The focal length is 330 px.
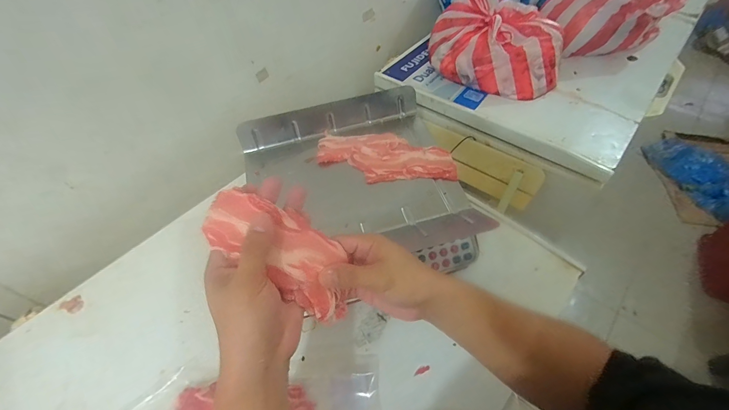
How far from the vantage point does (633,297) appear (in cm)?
151.1

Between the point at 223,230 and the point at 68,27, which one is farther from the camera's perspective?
the point at 68,27

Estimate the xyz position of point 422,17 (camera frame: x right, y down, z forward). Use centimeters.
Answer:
(19.0, -61.9, 107.4)

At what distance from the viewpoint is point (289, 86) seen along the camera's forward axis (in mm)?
831

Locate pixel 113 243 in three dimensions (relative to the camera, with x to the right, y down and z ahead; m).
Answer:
(-0.542, 0.083, 0.704)

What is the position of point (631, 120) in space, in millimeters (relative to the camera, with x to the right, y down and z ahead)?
(637, -202, 776)

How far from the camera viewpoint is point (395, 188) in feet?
1.806

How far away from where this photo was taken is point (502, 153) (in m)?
0.814

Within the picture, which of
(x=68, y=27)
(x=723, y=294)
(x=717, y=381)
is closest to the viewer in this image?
(x=68, y=27)

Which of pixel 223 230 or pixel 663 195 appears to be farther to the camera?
pixel 663 195

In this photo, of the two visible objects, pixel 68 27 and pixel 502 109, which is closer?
pixel 68 27

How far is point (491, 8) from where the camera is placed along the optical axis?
803 millimetres

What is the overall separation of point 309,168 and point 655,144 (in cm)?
221.5

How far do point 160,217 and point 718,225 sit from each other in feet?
7.468

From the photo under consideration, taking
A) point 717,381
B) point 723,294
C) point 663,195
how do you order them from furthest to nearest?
point 663,195
point 723,294
point 717,381

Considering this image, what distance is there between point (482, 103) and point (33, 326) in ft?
3.339

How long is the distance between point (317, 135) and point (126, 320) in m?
0.456

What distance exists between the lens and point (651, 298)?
4.877 feet

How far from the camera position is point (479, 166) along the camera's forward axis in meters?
0.867

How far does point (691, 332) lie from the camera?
1408 mm

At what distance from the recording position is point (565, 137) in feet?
2.423

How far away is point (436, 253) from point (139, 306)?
515 mm

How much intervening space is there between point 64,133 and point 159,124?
15.9 centimetres
